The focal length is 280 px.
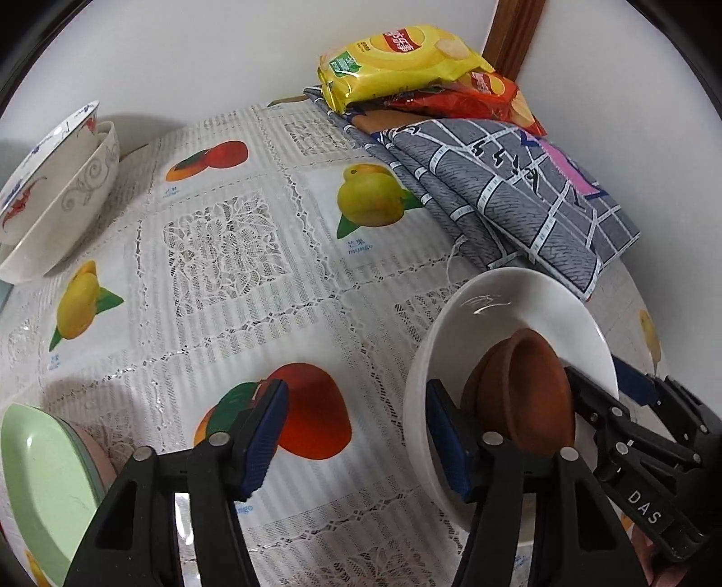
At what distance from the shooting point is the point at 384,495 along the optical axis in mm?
119

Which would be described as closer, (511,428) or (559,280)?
(511,428)

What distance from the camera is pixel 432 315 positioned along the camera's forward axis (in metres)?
0.161

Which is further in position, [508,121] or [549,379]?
[508,121]

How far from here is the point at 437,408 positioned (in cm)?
8.8

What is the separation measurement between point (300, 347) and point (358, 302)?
0.138ft

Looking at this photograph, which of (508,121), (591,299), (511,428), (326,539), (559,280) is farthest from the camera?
(508,121)

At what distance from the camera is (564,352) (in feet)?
0.396

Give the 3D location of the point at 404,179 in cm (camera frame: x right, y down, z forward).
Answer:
(3.8, -10.6, 19.9)

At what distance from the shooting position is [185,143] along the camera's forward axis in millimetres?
218

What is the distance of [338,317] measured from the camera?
155mm

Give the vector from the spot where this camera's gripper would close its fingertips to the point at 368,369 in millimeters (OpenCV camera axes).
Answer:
(7, -6, 14)

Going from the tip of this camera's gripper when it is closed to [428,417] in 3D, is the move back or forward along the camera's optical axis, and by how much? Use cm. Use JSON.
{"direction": "back", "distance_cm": 3.8}

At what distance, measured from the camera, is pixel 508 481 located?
0.055 meters

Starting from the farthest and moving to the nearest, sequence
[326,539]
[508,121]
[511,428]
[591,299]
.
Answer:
[508,121], [591,299], [326,539], [511,428]

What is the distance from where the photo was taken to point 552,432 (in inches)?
3.84

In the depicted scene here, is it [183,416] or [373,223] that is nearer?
[183,416]

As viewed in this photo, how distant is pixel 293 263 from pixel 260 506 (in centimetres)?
14.0

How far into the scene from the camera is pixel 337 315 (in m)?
0.155

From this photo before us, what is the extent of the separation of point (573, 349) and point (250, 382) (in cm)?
17.5

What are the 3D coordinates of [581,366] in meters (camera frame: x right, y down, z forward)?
(0.123, 0.029, 0.113)

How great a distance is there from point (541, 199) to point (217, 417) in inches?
11.13

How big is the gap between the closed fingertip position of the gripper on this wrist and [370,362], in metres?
0.020

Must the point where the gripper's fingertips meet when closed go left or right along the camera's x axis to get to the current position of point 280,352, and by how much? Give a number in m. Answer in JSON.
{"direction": "left", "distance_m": 0.040}

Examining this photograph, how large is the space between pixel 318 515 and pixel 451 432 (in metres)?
0.087

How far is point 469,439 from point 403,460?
68 millimetres

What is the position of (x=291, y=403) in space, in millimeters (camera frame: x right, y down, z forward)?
(-32, 44, 132)
